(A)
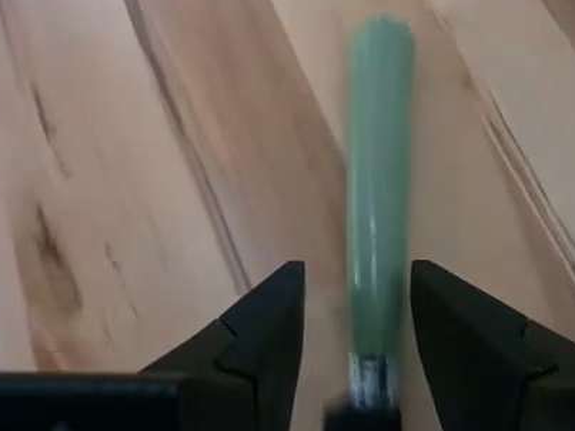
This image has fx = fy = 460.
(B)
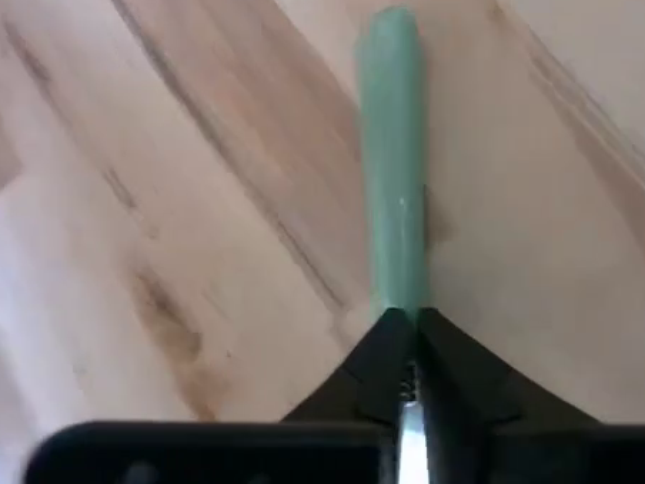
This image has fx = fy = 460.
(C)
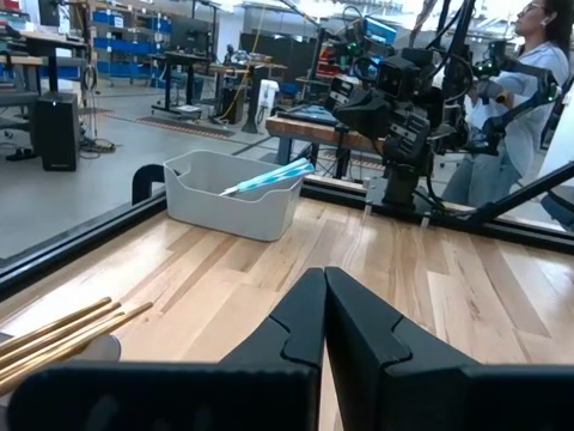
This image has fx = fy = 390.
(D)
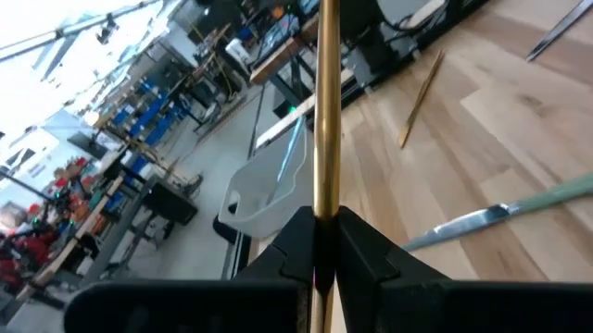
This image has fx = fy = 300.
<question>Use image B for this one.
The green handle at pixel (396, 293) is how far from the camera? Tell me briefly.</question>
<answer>Its depth is about 90 millimeters.</answer>
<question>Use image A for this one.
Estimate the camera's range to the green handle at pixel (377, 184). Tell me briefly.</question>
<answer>I'd say 100 millimeters.</answer>
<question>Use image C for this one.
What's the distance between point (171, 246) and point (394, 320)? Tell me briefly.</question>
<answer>Best guess: 471 millimeters.</answer>
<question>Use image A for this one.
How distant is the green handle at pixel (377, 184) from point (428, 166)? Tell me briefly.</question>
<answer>Straight line: 17 millimeters.</answer>
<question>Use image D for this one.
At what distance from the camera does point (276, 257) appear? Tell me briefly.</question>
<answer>Roughly 67 millimeters.</answer>
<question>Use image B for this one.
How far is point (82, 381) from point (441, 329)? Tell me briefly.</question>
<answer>Close to 80 millimeters.</answer>
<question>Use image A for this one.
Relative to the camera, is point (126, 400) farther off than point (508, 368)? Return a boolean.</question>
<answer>False</answer>
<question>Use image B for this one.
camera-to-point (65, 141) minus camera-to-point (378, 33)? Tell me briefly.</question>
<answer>22 millimeters more distance.</answer>
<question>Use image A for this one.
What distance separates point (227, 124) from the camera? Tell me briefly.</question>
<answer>Point (227, 124) sits about 112 millimeters away.</answer>
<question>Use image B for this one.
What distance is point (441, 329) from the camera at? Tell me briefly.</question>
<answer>Roughly 86 millimeters from the viewpoint.</answer>
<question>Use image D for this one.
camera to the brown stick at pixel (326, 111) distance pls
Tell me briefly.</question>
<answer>Roughly 94 millimeters.</answer>
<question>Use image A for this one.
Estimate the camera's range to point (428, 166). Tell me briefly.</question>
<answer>Somewhere near 109 millimeters.</answer>
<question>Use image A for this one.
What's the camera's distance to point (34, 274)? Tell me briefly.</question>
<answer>Point (34, 274) sits about 101 millimeters away.</answer>
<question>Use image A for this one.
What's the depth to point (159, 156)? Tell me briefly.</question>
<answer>Looks like 110 millimeters.</answer>
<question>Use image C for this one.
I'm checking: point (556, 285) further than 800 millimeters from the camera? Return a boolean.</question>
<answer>False</answer>
